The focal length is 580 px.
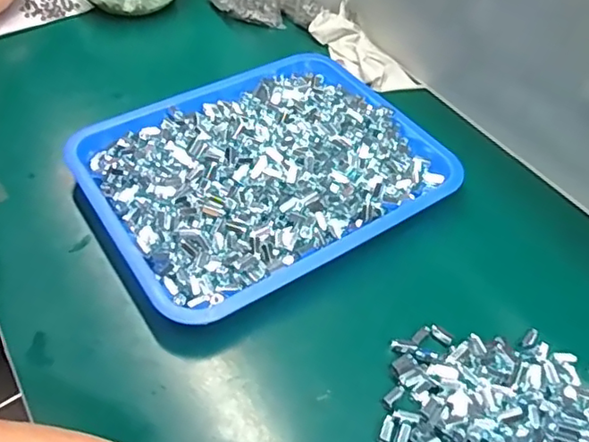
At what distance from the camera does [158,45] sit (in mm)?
917

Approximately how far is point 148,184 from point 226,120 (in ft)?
0.40

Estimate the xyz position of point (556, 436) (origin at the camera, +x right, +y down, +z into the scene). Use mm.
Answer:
(211, 173, 494)

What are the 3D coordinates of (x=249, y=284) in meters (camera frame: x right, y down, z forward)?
(-0.043, 0.060, 0.554)

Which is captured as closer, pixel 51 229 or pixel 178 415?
pixel 178 415

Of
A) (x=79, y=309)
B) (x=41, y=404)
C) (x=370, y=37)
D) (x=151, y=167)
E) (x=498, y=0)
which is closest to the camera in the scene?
(x=41, y=404)

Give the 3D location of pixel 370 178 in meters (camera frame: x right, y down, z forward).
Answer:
(0.083, -0.048, 0.645)

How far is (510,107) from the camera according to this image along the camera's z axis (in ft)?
2.35

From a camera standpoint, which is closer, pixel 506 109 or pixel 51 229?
pixel 51 229

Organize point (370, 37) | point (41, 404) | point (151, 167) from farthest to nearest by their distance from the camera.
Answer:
point (370, 37)
point (151, 167)
point (41, 404)

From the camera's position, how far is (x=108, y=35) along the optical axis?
89.8cm

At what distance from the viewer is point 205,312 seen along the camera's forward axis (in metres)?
0.53

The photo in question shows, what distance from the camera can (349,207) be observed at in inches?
24.40

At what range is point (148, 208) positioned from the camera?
1.947 feet

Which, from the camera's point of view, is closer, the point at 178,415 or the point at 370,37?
the point at 178,415

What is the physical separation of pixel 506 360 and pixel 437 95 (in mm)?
407

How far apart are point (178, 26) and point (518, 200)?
1.905 ft

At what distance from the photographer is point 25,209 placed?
616 mm

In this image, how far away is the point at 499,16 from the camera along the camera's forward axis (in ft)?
2.25

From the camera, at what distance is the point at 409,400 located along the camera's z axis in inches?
20.29

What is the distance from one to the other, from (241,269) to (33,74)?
0.53 meters

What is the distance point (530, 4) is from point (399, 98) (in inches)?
7.98

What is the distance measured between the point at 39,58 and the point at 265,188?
1.600 feet
